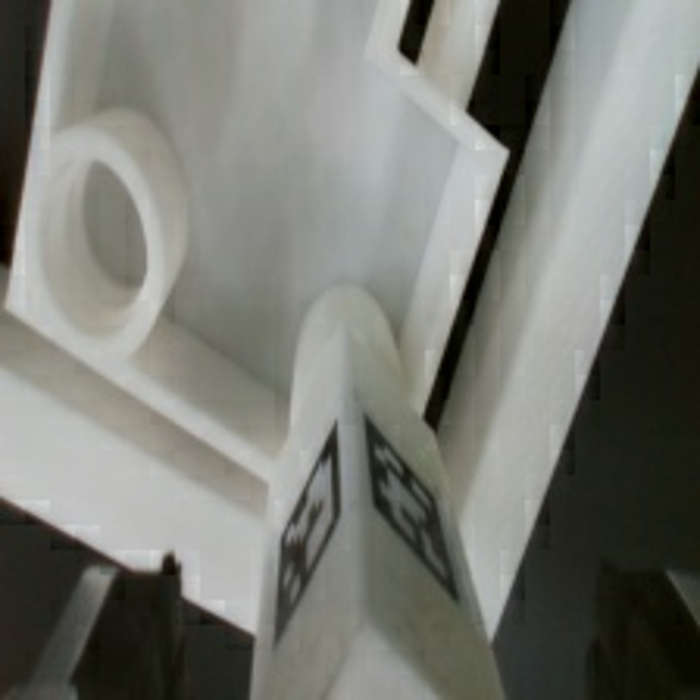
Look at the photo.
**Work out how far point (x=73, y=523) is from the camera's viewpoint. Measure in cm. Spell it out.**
thirteen centimetres

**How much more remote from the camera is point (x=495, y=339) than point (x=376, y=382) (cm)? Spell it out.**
three centimetres

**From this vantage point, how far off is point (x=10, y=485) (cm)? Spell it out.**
twelve centimetres

